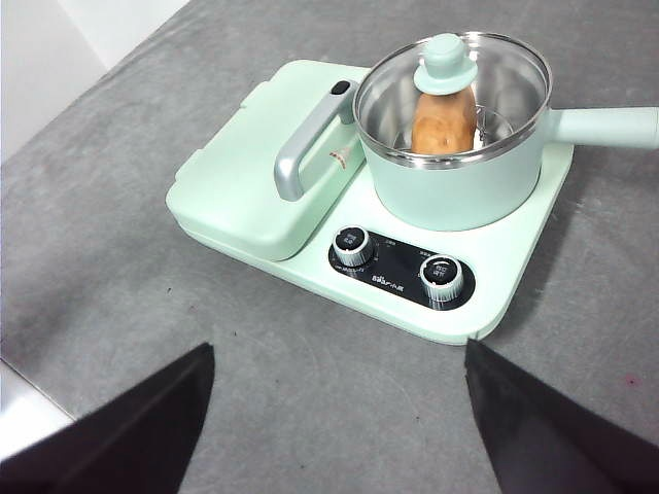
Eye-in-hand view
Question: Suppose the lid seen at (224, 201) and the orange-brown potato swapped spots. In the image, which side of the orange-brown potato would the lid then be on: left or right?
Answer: right

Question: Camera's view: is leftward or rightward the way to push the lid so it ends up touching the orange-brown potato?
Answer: rightward

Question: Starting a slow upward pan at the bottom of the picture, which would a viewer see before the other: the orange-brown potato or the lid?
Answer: the lid

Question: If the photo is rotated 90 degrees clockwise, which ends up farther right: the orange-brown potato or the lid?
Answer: the orange-brown potato

